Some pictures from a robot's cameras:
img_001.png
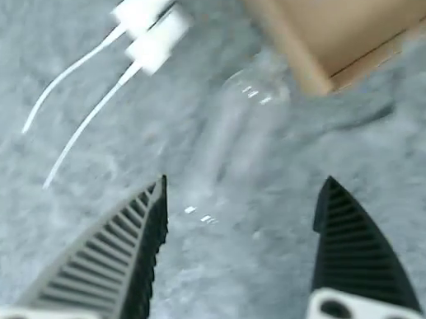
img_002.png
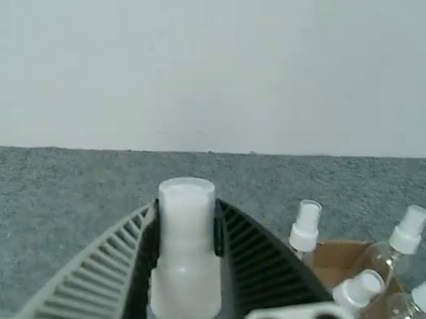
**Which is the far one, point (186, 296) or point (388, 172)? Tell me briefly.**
Probably point (388, 172).

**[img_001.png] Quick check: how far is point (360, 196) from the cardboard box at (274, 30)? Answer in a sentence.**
It's about 12.0 cm.

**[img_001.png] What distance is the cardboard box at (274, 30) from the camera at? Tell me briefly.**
Close to 21.9 cm.

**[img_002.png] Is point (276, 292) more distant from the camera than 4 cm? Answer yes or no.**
Yes

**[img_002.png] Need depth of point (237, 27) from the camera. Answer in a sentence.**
Point (237, 27) sits about 45.1 cm away.

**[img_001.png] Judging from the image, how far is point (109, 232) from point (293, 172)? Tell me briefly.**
Approximately 16.5 cm.

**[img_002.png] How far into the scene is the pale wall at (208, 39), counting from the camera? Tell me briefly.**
Approximately 45.7 cm.

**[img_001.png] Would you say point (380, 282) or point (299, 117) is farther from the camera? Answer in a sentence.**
That would be point (299, 117).

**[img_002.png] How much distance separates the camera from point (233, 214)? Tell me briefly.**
Approximately 11.8 cm.

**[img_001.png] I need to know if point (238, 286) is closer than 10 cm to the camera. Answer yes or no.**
No

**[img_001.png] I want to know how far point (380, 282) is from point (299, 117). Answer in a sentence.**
I get 16.5 cm.

